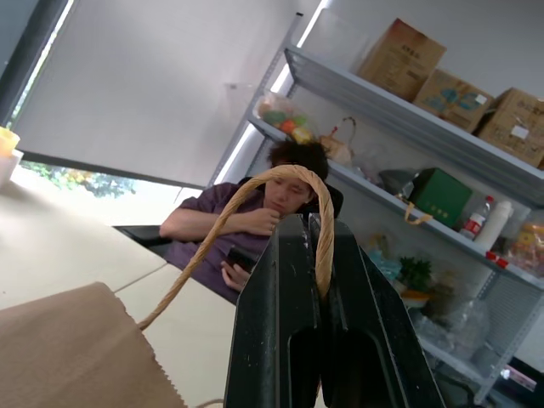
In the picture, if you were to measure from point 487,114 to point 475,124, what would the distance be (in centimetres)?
11.7

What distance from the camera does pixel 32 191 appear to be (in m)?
0.612

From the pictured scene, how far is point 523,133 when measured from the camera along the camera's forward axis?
136.0cm

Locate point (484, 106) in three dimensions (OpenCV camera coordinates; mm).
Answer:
(880, -407, 1380)

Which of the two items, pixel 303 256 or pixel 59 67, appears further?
pixel 59 67

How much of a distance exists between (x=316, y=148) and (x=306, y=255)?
3.483 feet

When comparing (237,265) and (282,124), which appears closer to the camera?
(237,265)

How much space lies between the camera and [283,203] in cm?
108.7

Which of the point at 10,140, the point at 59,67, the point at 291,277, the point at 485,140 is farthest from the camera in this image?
the point at 485,140

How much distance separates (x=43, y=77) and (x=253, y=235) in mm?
680

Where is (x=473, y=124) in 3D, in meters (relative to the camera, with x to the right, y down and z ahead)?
(0.834, -0.333, 1.386)

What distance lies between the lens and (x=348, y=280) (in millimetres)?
64

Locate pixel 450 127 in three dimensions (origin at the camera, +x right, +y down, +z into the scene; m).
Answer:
(0.726, -0.314, 1.366)

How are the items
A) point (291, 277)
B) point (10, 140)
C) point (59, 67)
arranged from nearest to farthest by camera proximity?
point (291, 277) → point (10, 140) → point (59, 67)

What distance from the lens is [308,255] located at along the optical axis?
71mm

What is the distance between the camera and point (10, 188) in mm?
573

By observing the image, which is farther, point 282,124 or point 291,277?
point 282,124

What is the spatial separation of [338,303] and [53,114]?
1.036m

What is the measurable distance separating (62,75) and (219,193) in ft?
1.756

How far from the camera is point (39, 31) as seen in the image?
780 mm

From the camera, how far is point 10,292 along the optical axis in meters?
0.356

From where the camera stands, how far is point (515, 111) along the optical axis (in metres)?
1.366

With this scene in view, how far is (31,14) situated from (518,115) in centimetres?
168.0
